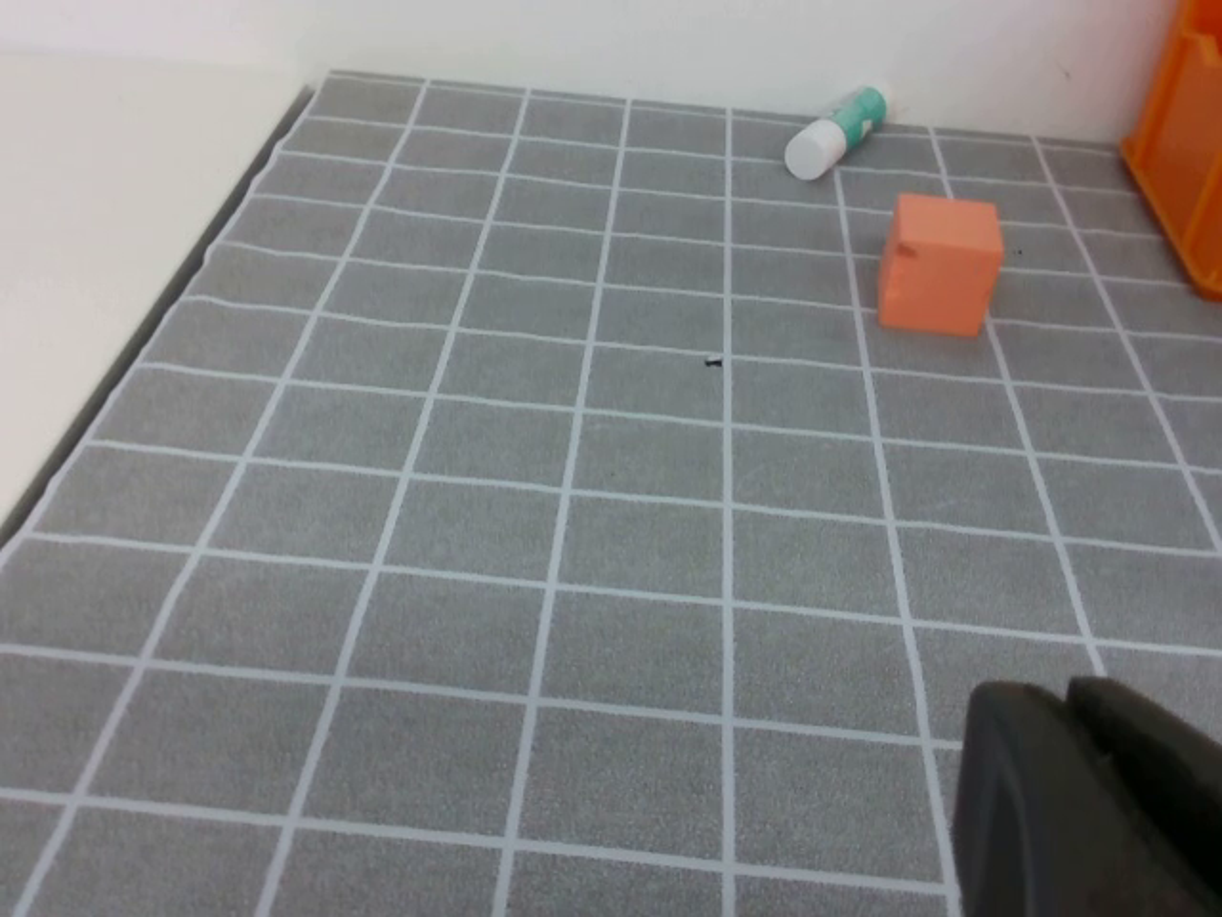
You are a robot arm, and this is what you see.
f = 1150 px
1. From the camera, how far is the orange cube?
Around 16.1 in
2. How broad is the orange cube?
Around 1.6 in
